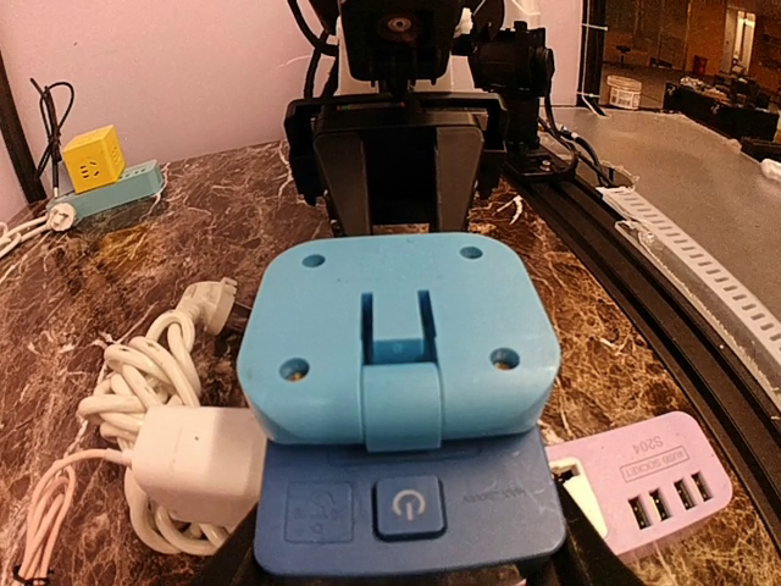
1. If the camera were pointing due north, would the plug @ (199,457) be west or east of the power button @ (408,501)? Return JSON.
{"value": "west"}
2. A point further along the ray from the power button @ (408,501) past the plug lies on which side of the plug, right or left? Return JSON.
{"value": "left"}
